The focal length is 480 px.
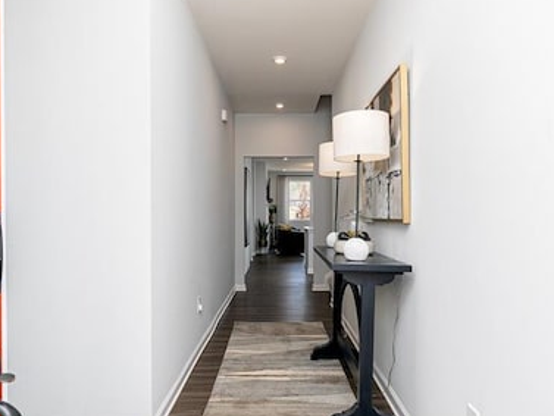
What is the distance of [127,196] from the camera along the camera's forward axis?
2.33 meters

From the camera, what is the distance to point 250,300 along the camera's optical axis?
5.97 metres

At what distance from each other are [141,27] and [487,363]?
207cm

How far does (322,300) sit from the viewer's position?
5.88 metres

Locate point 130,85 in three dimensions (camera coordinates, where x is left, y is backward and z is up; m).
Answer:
(0.71, -2.32, 0.59)

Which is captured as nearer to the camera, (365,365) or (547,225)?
(547,225)

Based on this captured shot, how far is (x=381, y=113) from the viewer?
8.19ft

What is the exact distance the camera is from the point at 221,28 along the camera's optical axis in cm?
381

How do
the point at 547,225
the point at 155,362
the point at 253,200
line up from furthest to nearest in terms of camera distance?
the point at 253,200, the point at 155,362, the point at 547,225

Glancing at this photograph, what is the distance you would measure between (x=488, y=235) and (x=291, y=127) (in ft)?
18.3

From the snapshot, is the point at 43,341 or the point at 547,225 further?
the point at 43,341

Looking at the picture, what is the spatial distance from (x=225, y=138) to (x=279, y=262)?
5286mm

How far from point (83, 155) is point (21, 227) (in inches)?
18.3

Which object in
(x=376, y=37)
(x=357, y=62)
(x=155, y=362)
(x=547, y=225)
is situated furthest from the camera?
(x=357, y=62)

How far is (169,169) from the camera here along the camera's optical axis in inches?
108

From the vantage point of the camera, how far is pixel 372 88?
3337 mm

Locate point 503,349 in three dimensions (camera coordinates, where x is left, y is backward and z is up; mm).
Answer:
(-675, -1430, -421)

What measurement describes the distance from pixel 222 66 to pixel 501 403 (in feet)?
13.4

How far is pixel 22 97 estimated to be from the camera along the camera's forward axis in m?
2.30

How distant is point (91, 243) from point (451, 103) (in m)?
1.74

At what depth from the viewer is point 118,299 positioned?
2330mm

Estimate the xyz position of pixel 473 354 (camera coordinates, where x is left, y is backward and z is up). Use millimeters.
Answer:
(-674, -1639, -503)

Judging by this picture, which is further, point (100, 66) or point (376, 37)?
point (376, 37)
